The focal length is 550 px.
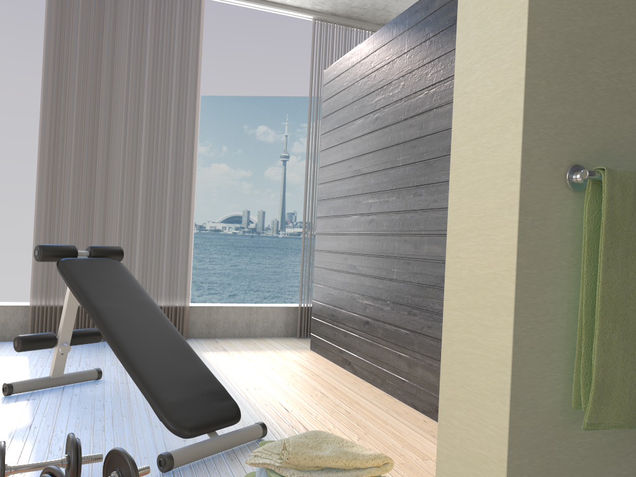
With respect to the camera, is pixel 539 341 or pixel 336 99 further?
pixel 336 99

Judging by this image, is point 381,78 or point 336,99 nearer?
point 381,78

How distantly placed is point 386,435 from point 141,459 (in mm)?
1013

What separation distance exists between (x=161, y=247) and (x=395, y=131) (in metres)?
2.11

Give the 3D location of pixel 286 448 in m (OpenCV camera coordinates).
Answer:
(-0.09, 0.64, 1.66)

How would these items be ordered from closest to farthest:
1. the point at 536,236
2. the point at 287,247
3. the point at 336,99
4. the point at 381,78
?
the point at 536,236 → the point at 381,78 → the point at 336,99 → the point at 287,247

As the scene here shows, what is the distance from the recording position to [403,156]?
3.02 metres

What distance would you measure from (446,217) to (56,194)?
2.86 m

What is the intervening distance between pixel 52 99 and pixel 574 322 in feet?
13.1

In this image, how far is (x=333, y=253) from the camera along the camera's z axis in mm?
3882

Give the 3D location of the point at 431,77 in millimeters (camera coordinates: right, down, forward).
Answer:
(577, -816, 2789)

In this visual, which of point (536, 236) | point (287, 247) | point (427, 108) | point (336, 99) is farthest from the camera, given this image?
point (287, 247)

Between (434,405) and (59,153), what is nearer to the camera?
(434,405)

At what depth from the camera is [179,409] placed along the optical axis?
207cm

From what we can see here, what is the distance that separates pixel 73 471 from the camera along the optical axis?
168cm

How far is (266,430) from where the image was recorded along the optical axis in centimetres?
226

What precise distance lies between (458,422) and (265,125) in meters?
34.4

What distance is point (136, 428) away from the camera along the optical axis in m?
2.32

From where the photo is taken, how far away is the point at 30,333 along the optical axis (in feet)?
12.9

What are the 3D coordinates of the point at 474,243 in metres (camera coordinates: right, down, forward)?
(0.28, 0.01, 1.00)

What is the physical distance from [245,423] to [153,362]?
0.51 m

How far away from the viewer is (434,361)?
2646 mm

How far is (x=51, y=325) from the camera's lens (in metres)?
4.00
